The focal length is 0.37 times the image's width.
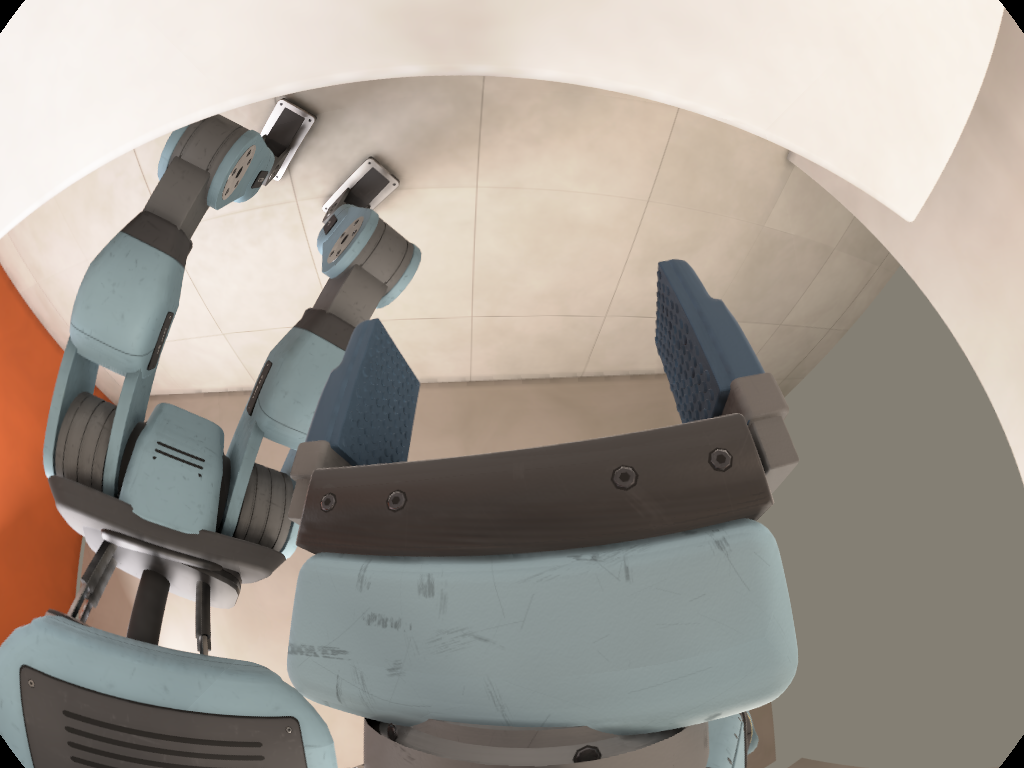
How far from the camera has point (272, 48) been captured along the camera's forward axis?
0.335 feet

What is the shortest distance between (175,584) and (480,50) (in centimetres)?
64.8

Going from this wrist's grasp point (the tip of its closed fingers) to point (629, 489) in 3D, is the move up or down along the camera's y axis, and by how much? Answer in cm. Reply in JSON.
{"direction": "down", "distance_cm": 3.7}

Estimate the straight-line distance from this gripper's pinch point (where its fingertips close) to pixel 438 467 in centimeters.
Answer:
7.1

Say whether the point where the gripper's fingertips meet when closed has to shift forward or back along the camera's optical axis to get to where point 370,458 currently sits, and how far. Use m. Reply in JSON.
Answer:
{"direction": "back", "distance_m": 0.024}

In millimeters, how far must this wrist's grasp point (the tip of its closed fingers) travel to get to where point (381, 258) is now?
474

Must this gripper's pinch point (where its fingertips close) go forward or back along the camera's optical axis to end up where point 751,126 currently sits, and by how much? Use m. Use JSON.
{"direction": "forward", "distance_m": 0.032}

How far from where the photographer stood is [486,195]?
1.008 meters

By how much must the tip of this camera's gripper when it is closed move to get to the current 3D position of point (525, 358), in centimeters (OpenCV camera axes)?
(5.7, -9.5, 155.2)

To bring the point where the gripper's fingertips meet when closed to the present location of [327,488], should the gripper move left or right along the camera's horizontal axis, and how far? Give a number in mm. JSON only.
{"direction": "left", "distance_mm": 45}

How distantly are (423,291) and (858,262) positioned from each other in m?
2.154

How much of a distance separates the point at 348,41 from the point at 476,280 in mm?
1185

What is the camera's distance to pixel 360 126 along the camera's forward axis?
0.765 m

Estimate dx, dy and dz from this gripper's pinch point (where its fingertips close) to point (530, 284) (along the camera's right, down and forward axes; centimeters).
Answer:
(6.3, -34.1, 119.4)

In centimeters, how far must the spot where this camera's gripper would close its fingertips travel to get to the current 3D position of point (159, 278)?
47.4

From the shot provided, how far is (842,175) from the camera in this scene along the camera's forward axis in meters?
0.181

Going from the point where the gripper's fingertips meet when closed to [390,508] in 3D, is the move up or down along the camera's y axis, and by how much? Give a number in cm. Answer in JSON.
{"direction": "down", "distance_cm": 4.4}

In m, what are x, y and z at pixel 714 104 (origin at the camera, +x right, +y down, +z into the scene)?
(0.118, -0.163, 0.153)

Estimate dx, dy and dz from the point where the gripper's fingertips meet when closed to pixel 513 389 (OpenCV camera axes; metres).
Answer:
(0.003, 0.046, 1.639)

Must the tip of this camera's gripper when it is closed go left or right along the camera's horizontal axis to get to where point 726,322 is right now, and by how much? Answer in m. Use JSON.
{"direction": "right", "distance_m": 0.051}
